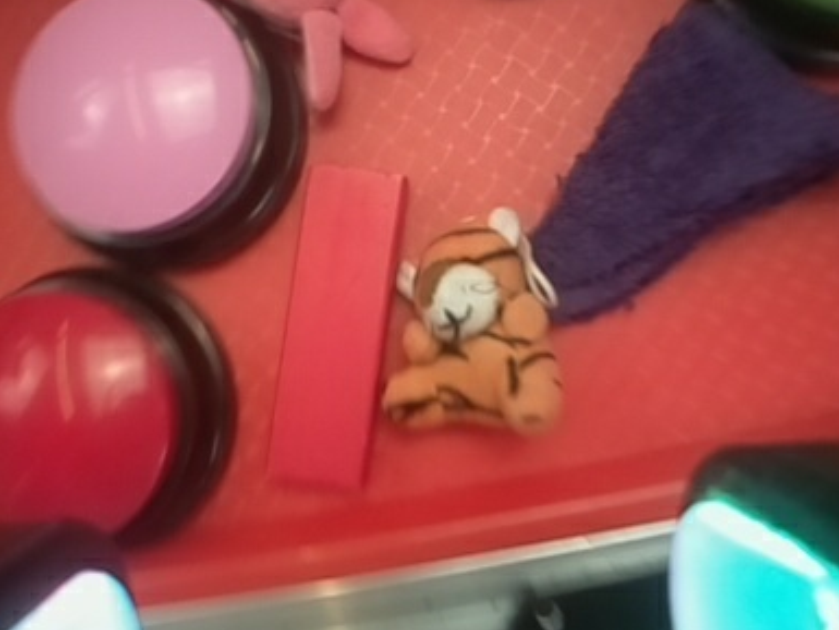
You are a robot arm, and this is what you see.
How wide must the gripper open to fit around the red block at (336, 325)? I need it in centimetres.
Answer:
2.9
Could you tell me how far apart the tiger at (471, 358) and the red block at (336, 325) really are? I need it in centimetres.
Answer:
4.0
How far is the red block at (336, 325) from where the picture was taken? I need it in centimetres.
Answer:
20.4
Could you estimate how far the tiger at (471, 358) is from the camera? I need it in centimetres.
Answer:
19.1
